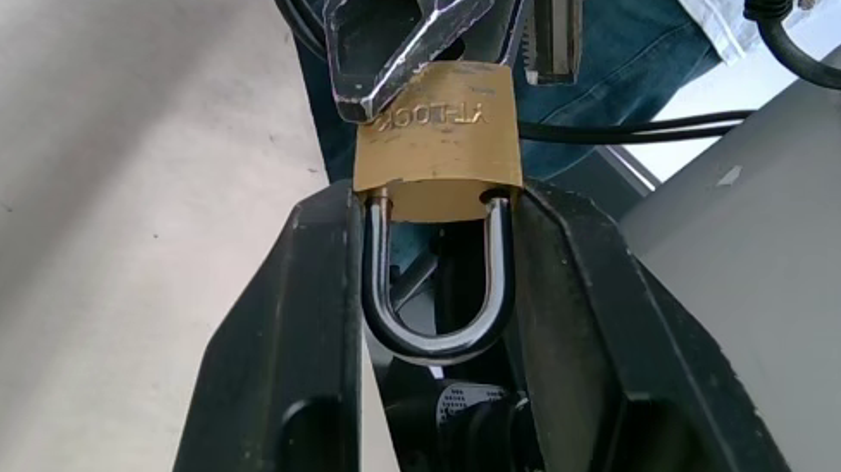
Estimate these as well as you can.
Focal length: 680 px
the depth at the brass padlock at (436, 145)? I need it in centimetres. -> 9.7 centimetres
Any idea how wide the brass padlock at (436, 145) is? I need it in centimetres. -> 2.3 centimetres
